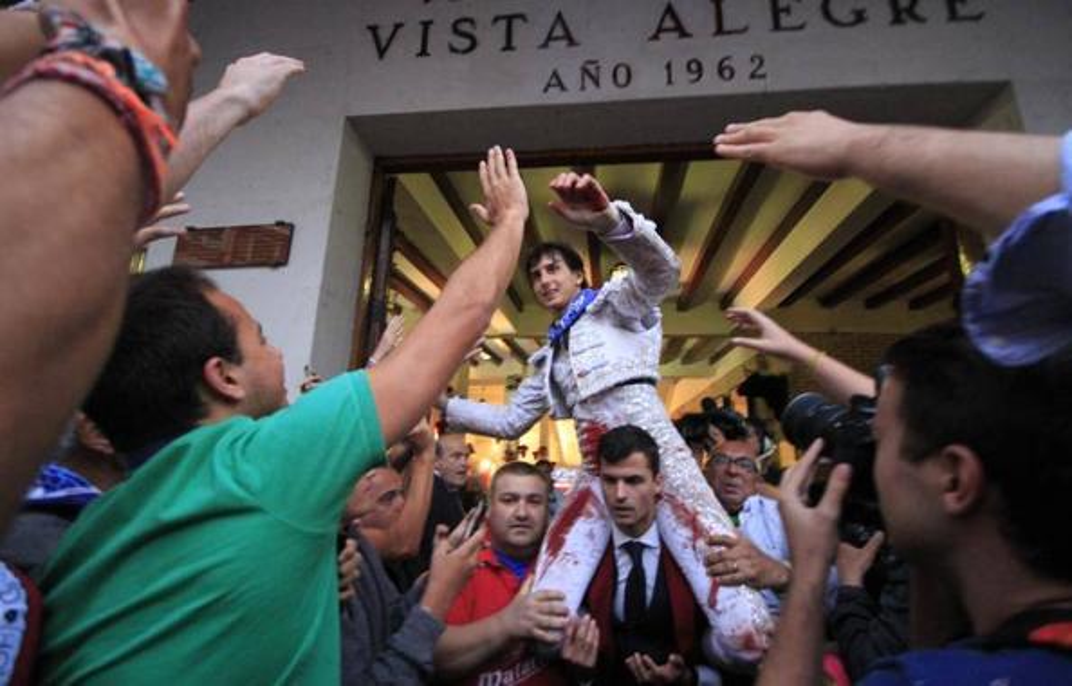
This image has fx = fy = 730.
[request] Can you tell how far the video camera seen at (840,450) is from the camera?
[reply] about 1.02 m
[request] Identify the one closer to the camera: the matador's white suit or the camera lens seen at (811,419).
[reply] the camera lens
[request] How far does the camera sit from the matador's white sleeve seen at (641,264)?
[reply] about 1.77 m
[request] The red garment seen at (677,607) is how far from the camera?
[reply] about 1.73 m
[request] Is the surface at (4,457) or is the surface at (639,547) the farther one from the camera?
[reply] the surface at (639,547)
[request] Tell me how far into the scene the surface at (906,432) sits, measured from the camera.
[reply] about 0.87 m
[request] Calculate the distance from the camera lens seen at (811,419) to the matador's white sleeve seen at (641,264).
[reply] about 0.74 m
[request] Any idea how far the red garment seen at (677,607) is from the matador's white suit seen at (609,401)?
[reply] about 0.53 m
